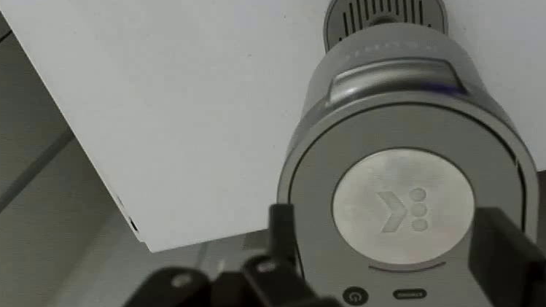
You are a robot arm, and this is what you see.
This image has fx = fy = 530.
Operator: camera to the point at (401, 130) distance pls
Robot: ~22.0 centimetres.
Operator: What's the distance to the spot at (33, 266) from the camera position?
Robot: ~110.5 centimetres.
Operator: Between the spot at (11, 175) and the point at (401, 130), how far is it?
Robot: ~103.4 centimetres.
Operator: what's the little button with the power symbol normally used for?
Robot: it's used to turn the machine on and off.
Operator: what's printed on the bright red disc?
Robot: the disc is silver, not red
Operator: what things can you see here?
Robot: there's a grey machine with a rounded top, a slotted grate, a white surface, a grey floor and some black gripper parts.
